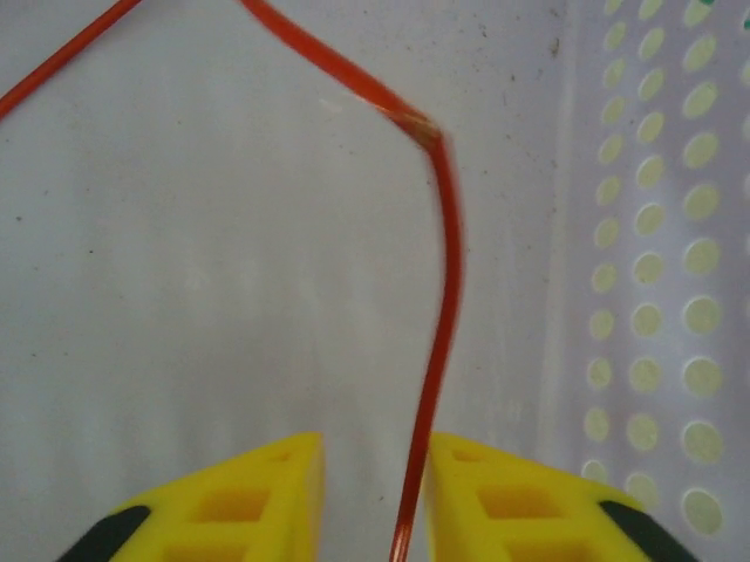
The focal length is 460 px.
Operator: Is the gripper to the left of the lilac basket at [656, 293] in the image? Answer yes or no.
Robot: Yes
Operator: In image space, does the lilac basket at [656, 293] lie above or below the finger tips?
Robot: The lilac basket at [656, 293] appears above the finger tips in the image.
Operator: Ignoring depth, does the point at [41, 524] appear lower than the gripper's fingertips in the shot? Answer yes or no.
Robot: Yes.
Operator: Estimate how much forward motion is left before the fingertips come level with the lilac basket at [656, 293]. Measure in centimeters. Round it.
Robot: About 4 cm, forward only.
